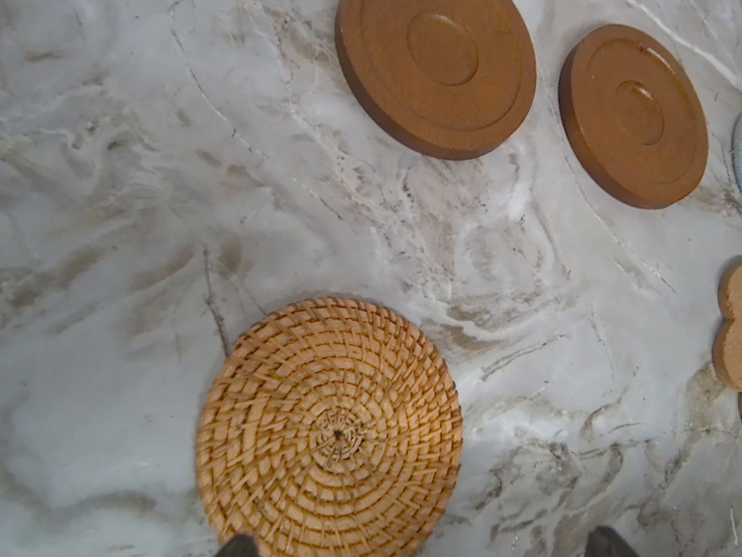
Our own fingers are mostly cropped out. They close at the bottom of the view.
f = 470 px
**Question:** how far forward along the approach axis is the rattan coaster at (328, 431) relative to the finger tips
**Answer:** About 0.079 meters, forward only.

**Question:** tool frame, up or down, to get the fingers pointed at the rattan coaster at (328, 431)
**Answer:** The gripper should go down.

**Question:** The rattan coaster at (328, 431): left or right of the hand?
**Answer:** Left!

